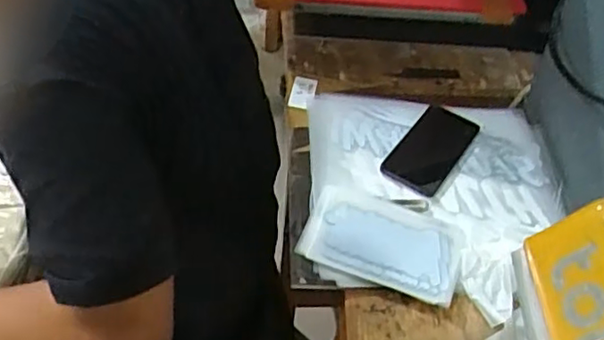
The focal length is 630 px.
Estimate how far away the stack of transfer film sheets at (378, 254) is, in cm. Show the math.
Edges: (308, 218), (459, 273)
True span across the view: about 17.5 cm
Apparent span = sqrt((459 - 308)^2 + (273 - 218)^2) = 161 px
Depth = focal length * true span / apparent span = 630 * 17.5 / 161 = 68.5 cm
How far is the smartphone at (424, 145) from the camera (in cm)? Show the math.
Edges: (454, 113), (404, 185)
True span across the view: about 11.1 cm
Apparent span = sqrt((454 - 404)^2 + (185 - 113)^2) = 88 px
Depth = focal length * true span / apparent span = 630 * 11.1 / 88 = 79.5 cm
